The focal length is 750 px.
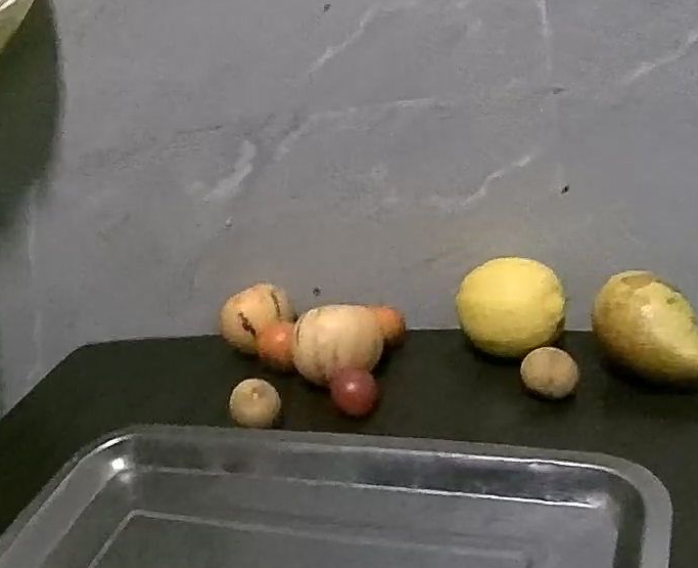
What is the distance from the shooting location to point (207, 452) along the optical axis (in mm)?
363

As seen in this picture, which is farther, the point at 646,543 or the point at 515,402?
the point at 515,402

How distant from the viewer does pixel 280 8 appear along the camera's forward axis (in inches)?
16.16

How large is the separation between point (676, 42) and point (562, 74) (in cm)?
6.2

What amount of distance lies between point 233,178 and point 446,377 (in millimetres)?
192

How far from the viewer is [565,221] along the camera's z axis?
0.419 metres

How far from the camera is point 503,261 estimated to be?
379 millimetres

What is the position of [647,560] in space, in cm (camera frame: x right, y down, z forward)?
(10.7, 9.7, 24.1)

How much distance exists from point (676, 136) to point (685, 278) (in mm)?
87

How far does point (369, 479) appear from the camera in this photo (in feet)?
1.066

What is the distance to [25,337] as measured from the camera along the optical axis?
62.3cm

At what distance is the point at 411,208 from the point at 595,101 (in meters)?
0.124

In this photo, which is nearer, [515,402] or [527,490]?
[527,490]

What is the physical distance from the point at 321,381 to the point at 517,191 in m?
0.153

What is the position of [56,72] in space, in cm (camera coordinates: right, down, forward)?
(-19.9, -15.1, 47.4)

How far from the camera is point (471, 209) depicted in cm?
43.1

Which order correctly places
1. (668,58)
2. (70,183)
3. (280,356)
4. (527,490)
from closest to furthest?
(527,490), (668,58), (280,356), (70,183)

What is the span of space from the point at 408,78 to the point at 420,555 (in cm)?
25.6

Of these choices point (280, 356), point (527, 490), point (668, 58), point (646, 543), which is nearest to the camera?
point (646, 543)

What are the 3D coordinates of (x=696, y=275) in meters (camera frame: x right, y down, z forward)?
(0.199, -0.011, 0.404)

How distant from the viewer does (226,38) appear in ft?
1.413

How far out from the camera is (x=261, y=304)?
0.443 m
